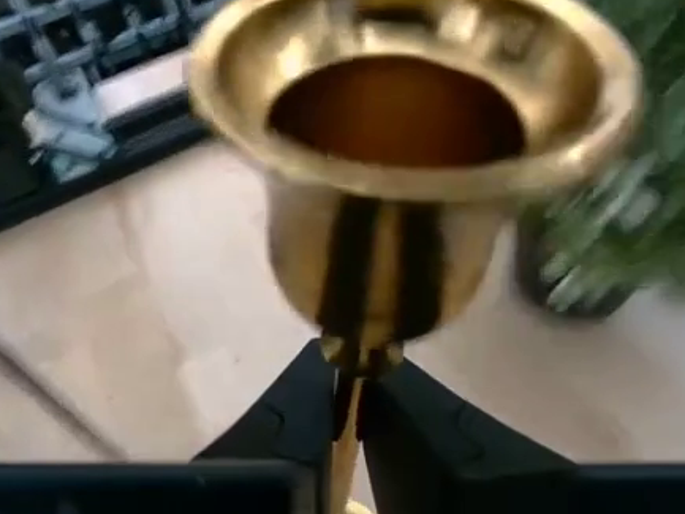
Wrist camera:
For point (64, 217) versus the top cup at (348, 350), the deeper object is point (64, 217).
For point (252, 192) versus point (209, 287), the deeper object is point (252, 192).
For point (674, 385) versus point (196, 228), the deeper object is point (196, 228).
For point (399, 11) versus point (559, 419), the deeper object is point (559, 419).
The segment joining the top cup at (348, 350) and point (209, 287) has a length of 285 mm.
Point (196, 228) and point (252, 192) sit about 55 mm from each other.
